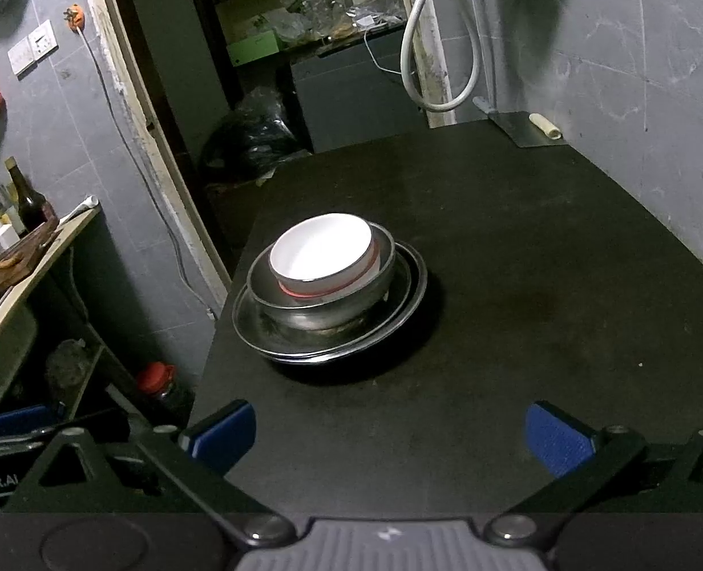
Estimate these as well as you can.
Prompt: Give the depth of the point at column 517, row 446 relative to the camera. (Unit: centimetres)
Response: 23.2 centimetres

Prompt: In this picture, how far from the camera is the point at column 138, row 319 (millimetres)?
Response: 1283 millimetres

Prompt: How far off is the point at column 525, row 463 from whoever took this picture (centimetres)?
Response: 22.1 centimetres

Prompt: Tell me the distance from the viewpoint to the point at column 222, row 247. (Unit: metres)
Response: 1.277 metres

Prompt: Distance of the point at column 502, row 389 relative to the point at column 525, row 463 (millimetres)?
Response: 59 millimetres

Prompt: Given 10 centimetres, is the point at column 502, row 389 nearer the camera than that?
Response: No

